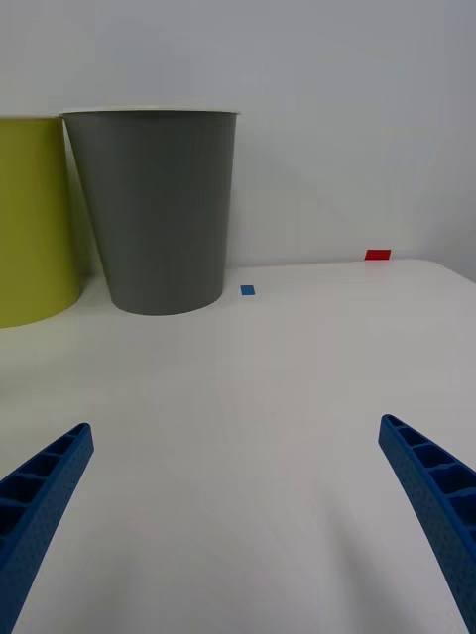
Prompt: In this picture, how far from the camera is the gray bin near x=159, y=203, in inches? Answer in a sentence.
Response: In camera coordinates, the gray bin near x=159, y=203 has a depth of 16.6 inches.

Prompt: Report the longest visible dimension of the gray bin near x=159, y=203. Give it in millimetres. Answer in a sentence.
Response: Physically, the gray bin near x=159, y=203 is about 230 millimetres in length.

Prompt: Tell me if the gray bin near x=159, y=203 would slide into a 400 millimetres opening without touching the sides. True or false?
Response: True.

